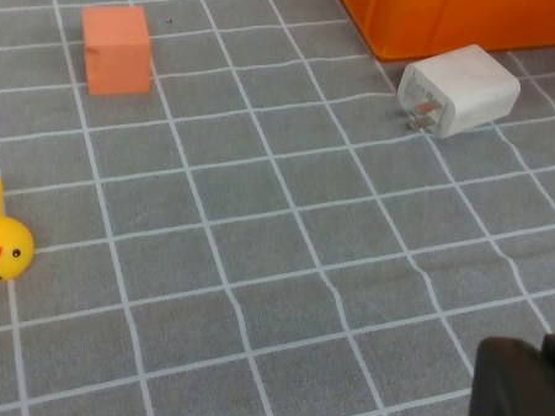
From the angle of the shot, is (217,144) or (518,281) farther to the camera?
(217,144)

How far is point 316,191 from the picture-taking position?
0.411 metres

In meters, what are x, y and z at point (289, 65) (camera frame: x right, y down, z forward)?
(0.008, -0.093, 0.483)

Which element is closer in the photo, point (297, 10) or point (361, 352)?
point (361, 352)

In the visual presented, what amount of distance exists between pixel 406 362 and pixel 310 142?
14.8cm

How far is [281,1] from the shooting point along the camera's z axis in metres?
0.531

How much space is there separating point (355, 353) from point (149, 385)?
0.311 feet

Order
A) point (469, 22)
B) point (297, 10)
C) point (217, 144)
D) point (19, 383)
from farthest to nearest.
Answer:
point (297, 10), point (469, 22), point (217, 144), point (19, 383)

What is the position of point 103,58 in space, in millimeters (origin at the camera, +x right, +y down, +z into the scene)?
(-99, -85, 420)

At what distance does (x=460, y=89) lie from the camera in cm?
44.2

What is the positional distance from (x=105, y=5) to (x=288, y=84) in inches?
5.52

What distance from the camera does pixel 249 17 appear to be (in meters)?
0.513

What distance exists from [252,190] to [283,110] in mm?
71

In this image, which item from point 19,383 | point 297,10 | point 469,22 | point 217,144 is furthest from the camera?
point 297,10

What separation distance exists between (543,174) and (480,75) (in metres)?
0.069

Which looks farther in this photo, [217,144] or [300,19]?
[300,19]

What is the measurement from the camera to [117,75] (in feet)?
1.416

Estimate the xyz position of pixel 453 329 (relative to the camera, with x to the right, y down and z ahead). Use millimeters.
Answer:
(84, 58, 362)

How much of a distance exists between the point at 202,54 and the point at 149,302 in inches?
7.67

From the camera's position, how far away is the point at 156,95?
1.467 ft

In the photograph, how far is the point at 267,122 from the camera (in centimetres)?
44.4

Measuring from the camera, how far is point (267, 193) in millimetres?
405

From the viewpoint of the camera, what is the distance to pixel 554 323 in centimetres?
37.3
